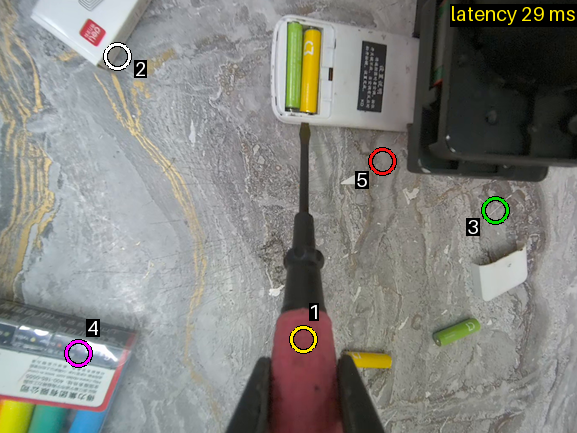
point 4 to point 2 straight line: 0.152 meters
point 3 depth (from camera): 0.240 meters
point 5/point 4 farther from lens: Point 5
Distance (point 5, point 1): 0.154 meters
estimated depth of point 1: 0.083 meters
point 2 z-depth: 0.154 meters
